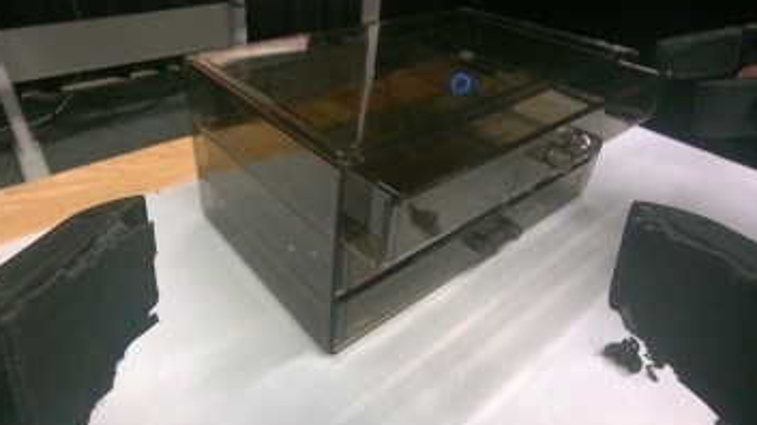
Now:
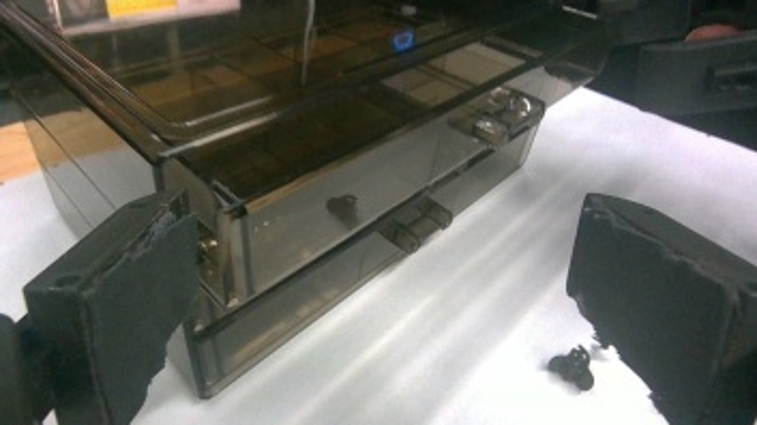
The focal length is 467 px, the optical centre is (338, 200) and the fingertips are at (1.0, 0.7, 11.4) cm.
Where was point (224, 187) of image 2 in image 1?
[386, 185]
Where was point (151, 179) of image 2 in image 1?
[336, 180]
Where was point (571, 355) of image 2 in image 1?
[623, 343]
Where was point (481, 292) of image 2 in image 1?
[546, 294]
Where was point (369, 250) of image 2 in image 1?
[454, 252]
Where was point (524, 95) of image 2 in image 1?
[584, 132]
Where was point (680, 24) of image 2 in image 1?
[731, 64]
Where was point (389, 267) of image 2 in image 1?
[467, 269]
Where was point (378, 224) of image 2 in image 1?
[461, 231]
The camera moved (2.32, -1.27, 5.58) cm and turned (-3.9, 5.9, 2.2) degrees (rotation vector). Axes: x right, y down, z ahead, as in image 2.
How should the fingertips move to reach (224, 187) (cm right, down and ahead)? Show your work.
In image 1: (386, 185)
Lens distortion: small
Corrected for the turn = (386, 185) rotated by (3.9, -5.9, -2.2) degrees = (337, 152)
Parallax in x = 337 - 224 = 113 px
Pixels from centre = 337 - 338 = -1 px
Depth = (focal length × move right - pixels from centre × move ahead) / parallax = (467 × 2.32 - (-1) × 5.58) / 113 = (1083.44 - (-5.58)) / 113 = 1089.02 / 113 = 9.6 cm
Right of the camera = (x - centre x) × depth / focal length = (224 - 338) × 9.6 / 467 = -2.3 cm
Down from the camera = (y - centre y) × depth / focal length = (187 - 200) × 9.6 / 467 = -0.3 cm
From the fingertips = (right, down, depth) - fingertips = (-2.3, -0.3, 9.6) - (1.0, 0.7, 11.4) = (-3.3, -1.0, -1.8) cm
Would the fingertips close on that exact spot? maybe
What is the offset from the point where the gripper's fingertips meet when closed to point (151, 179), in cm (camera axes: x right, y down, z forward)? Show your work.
In image 1: (336, 180)
Lens distortion: small
Corrected for the turn = (336, 180) rotated by (3.9, -5.9, -2.2) degrees = (286, 149)
Parallax in x = 286 - 151 = 135 px
Pixels from centre = 286 - 338 = -52 px
Depth = (focal length × move right - pixels from centre × move ahead) / parallax = (467 × 2.32 - (-52) × 5.58) / 135 = (1083.44 - (-290.16)) / 135 = 1373.6 / 135 = 10.2 cm
Right of the camera = (x - centre x) × depth / focal length = (151 - 338) × 10.2 / 467 = -4.1 cm
Down from the camera = (y - centre y) × depth / focal length = (179 - 200) × 10.2 / 467 = -0.5 cm
From the fingertips = (right, down, depth) - fingertips = (-4.1, -0.5, 10.2) - (1.0, 0.7, 11.4) = (-5.1, -1.2, -1.2) cm
Would the fingertips close on that exact spot? no
